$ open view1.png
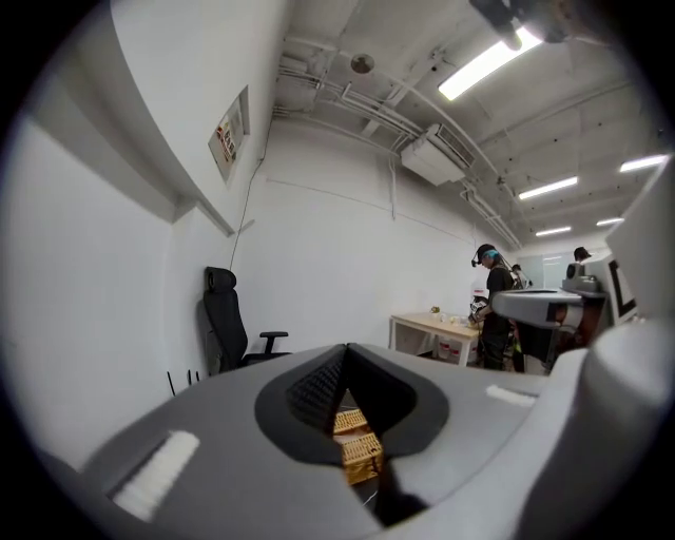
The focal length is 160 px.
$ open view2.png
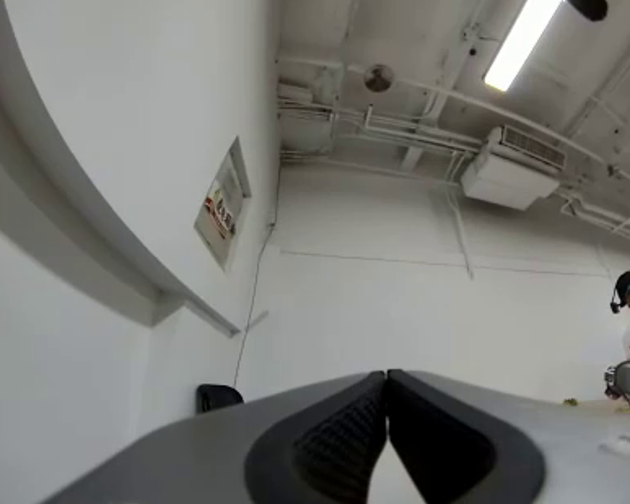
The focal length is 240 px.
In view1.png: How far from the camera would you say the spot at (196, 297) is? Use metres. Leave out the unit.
0.74

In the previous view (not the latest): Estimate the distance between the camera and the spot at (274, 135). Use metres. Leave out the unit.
1.45

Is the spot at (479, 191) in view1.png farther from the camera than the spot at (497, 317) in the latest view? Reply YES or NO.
YES.

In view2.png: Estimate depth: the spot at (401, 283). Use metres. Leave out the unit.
1.76

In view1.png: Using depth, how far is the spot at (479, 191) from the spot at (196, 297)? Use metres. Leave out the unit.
4.13

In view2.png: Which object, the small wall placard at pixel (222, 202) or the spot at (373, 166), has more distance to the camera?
spot at (373, 166)

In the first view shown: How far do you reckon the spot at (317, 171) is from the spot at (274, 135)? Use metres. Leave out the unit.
0.69

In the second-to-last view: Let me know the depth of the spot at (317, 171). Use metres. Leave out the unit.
1.64

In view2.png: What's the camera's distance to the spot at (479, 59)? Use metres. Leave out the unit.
1.38

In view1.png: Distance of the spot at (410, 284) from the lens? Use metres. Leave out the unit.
1.98

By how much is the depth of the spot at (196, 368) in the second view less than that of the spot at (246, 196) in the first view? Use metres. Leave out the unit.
0.28

